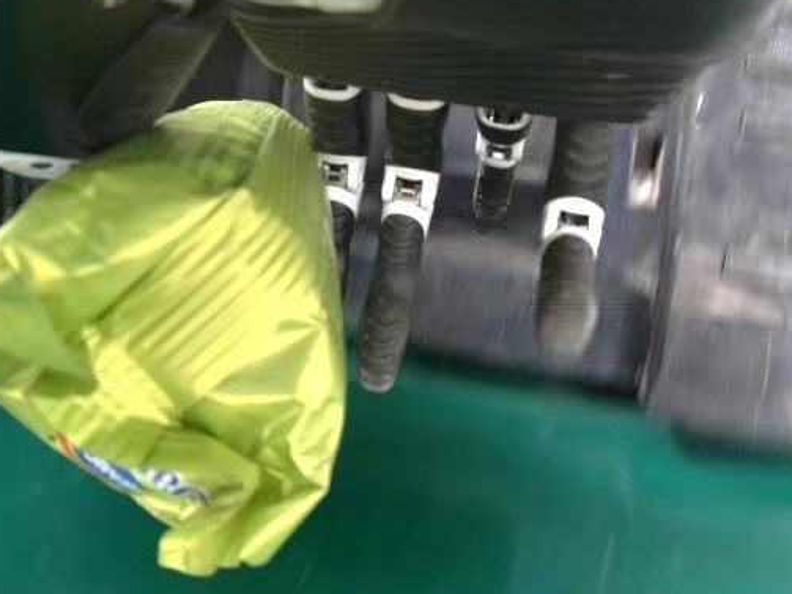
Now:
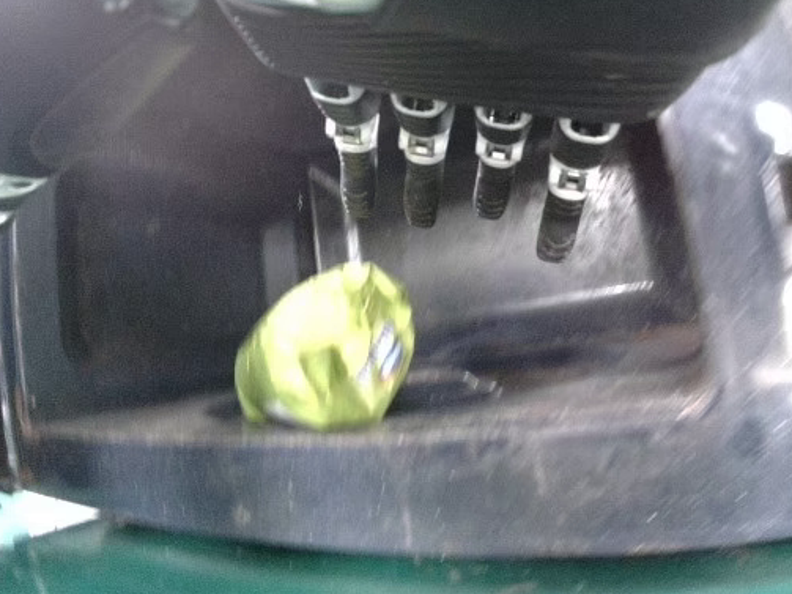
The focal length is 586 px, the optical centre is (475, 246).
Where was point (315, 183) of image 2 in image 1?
hidden
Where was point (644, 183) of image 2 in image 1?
hidden
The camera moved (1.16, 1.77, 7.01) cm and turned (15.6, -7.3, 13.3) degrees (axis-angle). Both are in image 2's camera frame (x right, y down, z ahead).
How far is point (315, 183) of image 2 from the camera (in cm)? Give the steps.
In image 1: hidden, so can't triangulate
Depth by eye ≈ 49.6 cm
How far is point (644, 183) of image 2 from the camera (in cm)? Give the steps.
In image 1: hidden, so can't triangulate
Depth by eye ≈ 41.8 cm
